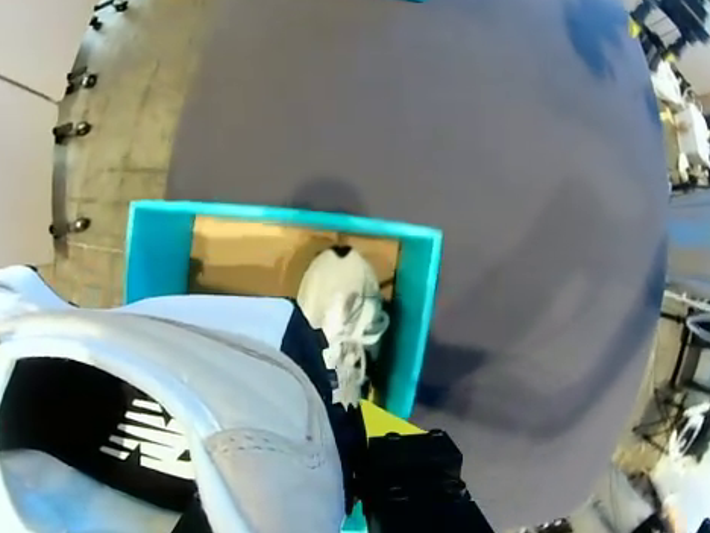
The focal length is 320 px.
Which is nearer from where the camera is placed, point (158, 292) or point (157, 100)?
point (158, 292)

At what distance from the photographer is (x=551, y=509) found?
0.490 metres

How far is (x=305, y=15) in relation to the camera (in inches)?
15.19

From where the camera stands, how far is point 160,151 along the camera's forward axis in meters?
1.097

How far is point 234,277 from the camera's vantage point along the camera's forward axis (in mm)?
400

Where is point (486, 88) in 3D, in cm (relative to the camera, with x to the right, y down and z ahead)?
(20.6, -27.4, 41.2)

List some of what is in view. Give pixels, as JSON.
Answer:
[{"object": "white shoe", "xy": [155, 410]}]

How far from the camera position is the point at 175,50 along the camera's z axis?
3.497 ft

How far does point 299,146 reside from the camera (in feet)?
1.318

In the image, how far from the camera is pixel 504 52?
0.410 meters

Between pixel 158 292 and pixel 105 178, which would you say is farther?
pixel 105 178

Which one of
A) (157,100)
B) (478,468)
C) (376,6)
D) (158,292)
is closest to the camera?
(158,292)

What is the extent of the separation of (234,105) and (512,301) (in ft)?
1.612

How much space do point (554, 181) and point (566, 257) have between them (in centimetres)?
12.2

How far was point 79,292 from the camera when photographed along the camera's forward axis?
44.28 inches

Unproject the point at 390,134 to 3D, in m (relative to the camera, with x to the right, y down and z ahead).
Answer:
(0.050, -0.179, 0.409)

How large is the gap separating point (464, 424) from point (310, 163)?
453 millimetres

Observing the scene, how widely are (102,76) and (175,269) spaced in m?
1.598
